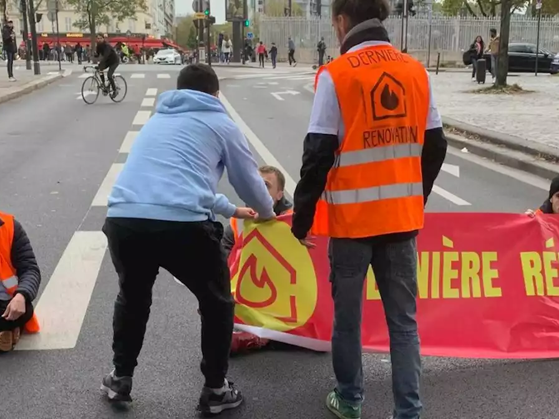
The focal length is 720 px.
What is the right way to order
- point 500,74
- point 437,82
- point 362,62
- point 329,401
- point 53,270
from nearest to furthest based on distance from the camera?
point 362,62 < point 329,401 < point 53,270 < point 500,74 < point 437,82

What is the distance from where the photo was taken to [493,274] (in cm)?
420

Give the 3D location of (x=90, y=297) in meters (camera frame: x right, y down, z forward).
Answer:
(-1.30, 0.61, 5.10)

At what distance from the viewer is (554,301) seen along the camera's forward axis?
4.16 meters

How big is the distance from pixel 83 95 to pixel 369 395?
16557mm

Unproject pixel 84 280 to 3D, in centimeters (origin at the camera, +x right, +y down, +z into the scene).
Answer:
(-144, 53, 546)

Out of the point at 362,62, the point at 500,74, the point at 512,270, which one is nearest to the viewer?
the point at 362,62

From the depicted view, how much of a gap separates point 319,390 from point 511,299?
1.29 meters

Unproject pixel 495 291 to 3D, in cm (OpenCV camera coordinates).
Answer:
(126, 48, 416)

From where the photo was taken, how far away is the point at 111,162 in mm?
10569

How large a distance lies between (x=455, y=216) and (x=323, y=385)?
4.24ft

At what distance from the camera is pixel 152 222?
3104 mm

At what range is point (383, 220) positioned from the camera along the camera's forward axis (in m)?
2.91

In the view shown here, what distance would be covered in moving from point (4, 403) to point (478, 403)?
2325 millimetres

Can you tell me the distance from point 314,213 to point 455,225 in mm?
1527

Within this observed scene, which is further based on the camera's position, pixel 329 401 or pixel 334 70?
pixel 329 401

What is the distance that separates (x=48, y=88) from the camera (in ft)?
82.1

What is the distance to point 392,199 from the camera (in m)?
2.92

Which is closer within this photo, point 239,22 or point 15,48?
point 15,48

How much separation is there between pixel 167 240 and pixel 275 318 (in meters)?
1.26

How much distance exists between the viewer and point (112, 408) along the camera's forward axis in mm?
3547

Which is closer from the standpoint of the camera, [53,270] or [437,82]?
[53,270]

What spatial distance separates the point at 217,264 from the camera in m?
3.25
